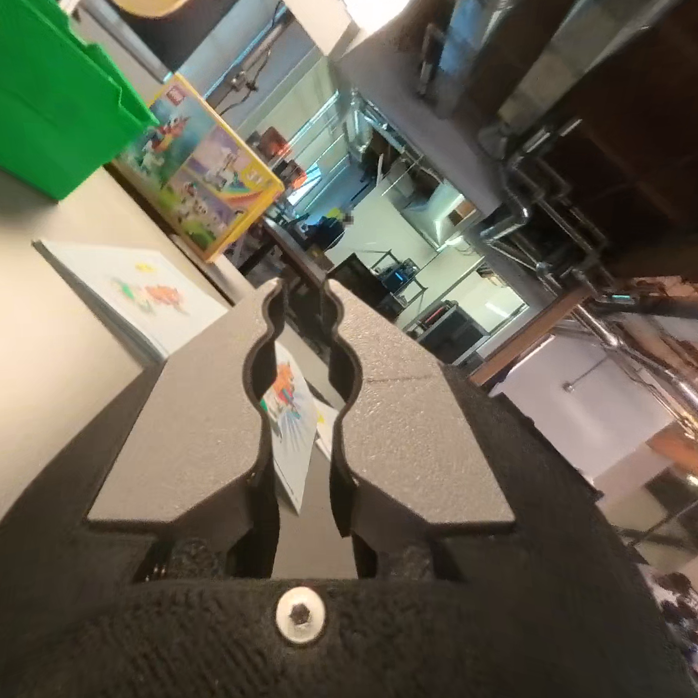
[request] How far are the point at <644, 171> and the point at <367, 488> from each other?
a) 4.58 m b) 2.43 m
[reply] a
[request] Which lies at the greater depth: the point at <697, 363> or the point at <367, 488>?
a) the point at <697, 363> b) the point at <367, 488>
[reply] a
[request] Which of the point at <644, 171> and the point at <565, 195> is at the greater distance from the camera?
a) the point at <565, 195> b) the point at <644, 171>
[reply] a
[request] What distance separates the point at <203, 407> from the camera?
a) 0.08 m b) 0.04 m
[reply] a
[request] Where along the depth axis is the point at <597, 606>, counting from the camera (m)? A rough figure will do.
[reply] 0.06 m
